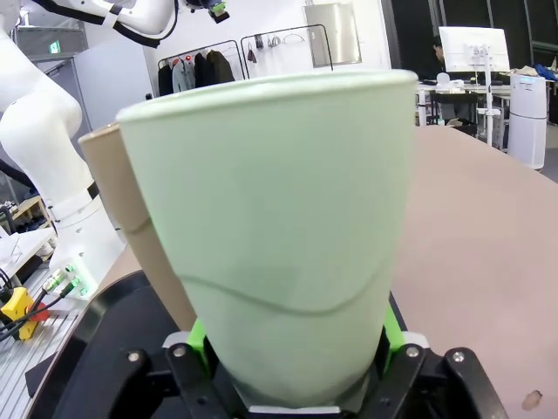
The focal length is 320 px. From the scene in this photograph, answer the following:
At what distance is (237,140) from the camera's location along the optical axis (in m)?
0.057

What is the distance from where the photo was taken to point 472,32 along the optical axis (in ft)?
6.597

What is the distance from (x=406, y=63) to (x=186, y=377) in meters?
4.455

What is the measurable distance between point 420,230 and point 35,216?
10.689ft

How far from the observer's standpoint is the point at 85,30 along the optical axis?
3320 mm

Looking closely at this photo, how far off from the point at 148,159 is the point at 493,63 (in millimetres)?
3126

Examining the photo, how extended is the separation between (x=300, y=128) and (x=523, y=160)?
3058 mm

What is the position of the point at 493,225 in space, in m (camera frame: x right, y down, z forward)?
(0.216, 0.008, 0.265)

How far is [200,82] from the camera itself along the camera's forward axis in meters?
3.413

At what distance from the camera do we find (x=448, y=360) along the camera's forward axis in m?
0.086

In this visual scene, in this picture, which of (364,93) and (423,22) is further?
(423,22)

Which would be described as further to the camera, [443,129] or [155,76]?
[155,76]

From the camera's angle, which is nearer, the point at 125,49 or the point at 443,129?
the point at 443,129

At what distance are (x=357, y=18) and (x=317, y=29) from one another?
0.553 meters

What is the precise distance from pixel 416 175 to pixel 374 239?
1.232 feet

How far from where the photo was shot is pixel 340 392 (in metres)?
0.103

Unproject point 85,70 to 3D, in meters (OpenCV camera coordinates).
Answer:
(-2.536, -1.920, 3.169)

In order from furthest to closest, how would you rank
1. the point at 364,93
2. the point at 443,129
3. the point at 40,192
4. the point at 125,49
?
the point at 125,49 > the point at 443,129 > the point at 40,192 > the point at 364,93

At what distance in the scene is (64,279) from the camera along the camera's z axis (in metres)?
0.497

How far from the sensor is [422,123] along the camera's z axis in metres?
2.494

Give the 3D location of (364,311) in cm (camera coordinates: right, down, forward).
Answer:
(2.4, 2.6, 8.4)

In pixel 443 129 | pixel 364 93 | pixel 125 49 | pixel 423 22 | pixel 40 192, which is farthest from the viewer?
pixel 423 22

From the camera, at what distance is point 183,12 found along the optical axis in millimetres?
3291
